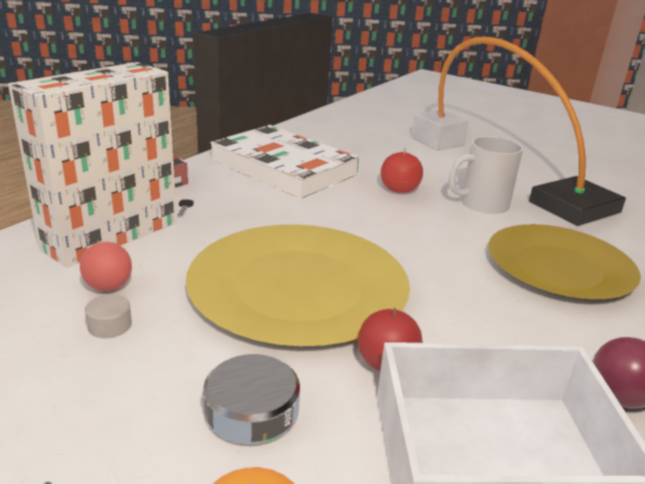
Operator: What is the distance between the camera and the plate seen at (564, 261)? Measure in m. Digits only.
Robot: 0.824
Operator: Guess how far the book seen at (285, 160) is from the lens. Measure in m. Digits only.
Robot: 1.001
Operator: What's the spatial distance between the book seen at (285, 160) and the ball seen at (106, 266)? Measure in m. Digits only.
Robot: 0.407
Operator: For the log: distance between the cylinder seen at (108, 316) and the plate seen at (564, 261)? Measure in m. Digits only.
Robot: 0.582
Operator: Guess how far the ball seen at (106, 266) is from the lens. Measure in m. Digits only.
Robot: 0.672
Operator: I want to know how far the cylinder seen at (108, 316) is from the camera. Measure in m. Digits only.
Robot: 0.622
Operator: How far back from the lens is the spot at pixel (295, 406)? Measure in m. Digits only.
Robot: 0.529
